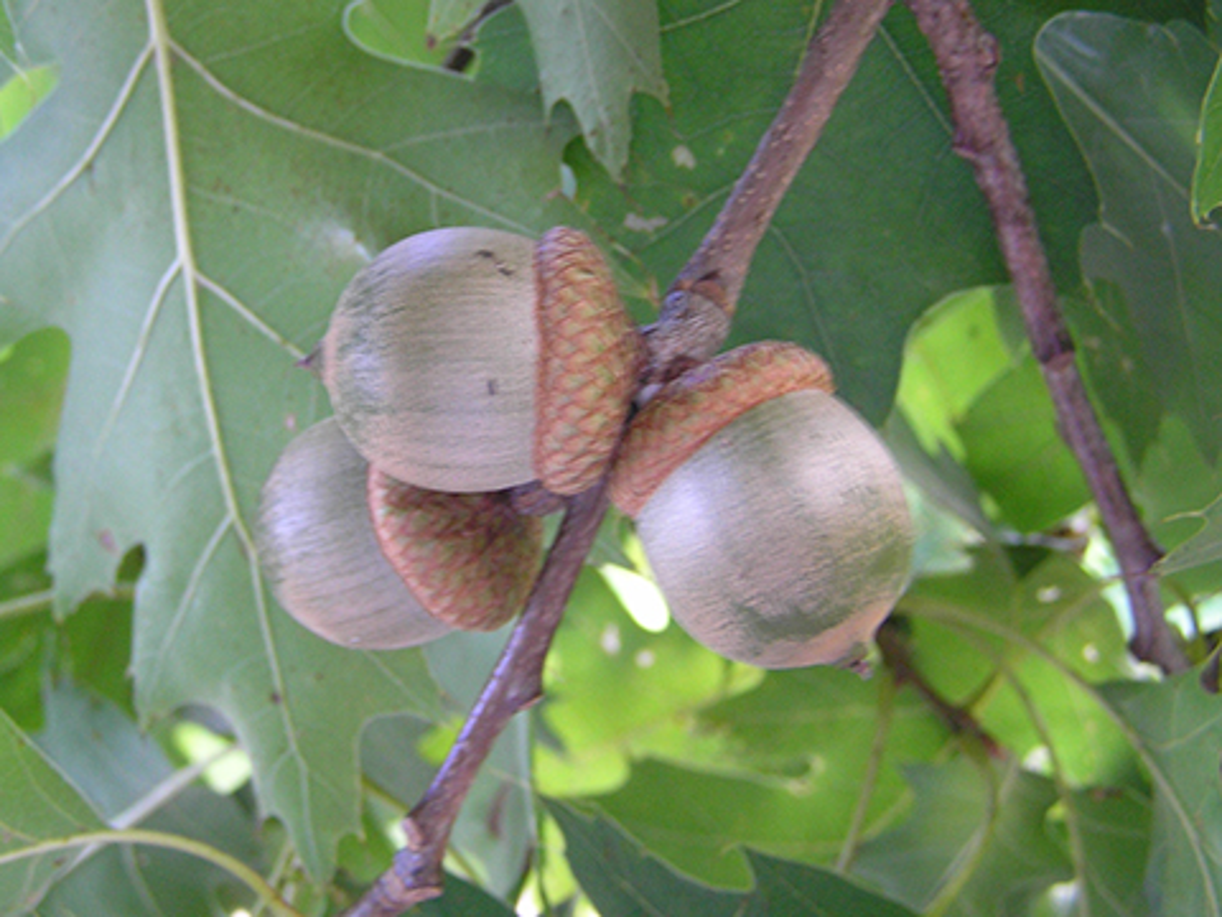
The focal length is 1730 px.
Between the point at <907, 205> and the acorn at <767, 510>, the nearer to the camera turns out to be the acorn at <767, 510>.
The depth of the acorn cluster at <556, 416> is 13.7cm.
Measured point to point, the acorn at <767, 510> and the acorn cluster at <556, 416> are 1.8cm apart.
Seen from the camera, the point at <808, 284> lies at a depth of 17.4cm.
